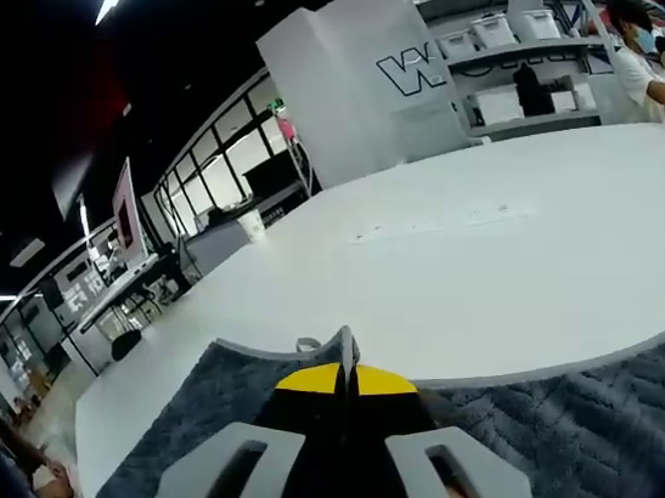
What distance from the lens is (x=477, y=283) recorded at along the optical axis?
0.164 metres

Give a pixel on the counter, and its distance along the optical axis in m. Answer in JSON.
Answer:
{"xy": [522, 260], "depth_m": 0.167}

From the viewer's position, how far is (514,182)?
1.113 ft

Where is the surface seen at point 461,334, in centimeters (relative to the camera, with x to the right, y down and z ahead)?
(7.5, 5.0, 13.0)

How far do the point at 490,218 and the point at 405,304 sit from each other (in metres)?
0.168

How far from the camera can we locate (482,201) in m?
0.305

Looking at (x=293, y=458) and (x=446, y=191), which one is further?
(x=446, y=191)

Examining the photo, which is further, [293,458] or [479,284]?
[479,284]

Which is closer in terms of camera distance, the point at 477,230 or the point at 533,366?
the point at 533,366

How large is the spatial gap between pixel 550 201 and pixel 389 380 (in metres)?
0.326

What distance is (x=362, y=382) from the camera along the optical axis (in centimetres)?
9.0

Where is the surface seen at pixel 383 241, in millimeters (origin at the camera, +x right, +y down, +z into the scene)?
(57, -9, 282)

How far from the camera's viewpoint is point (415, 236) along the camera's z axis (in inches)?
10.48

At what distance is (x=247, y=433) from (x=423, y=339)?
11.2 centimetres

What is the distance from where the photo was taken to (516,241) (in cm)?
19.4

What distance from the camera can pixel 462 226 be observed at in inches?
9.96

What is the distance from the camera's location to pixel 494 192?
320 millimetres

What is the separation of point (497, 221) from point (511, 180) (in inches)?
7.57
